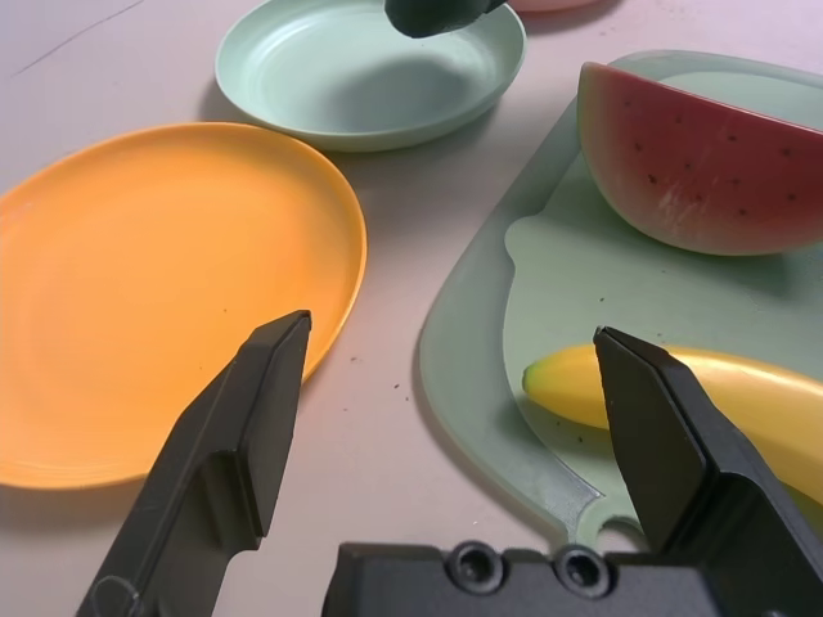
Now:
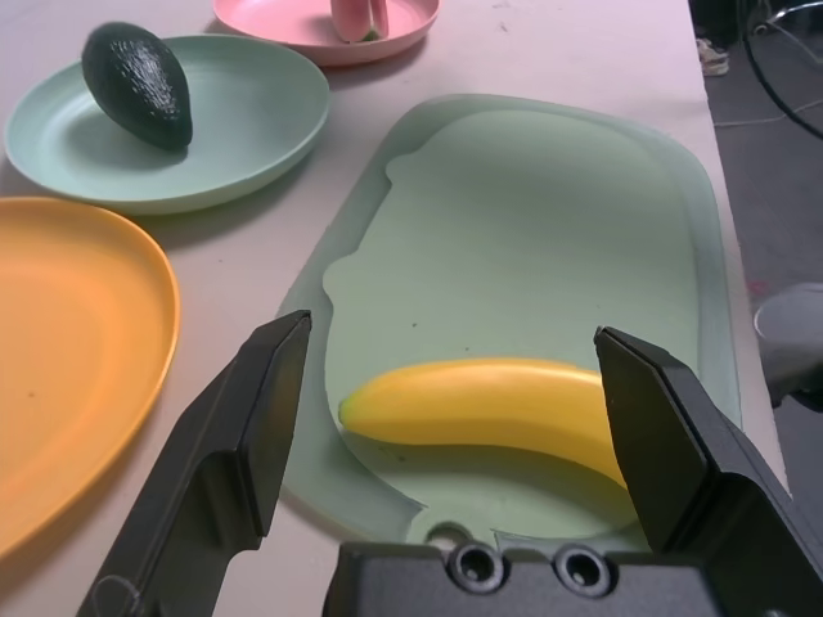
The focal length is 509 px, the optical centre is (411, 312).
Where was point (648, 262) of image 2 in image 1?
out of view
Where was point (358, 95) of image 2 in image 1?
[551, 44]
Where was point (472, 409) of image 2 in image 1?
hidden
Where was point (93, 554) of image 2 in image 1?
hidden
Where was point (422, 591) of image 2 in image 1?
on the gripper
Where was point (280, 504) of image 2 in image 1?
[450, 460]
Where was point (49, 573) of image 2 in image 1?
hidden
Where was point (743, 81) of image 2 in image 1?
out of view
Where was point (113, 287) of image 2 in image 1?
[301, 218]
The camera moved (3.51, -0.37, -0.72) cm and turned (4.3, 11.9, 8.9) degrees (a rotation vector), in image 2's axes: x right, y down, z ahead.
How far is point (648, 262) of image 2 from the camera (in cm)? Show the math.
Same point in image 1: out of view, so can't triangulate
Estimated depth ≈ 27.6 cm
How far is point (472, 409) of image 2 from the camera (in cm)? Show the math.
Same point in image 1: hidden, so can't triangulate
Estimated depth ≈ 18.8 cm
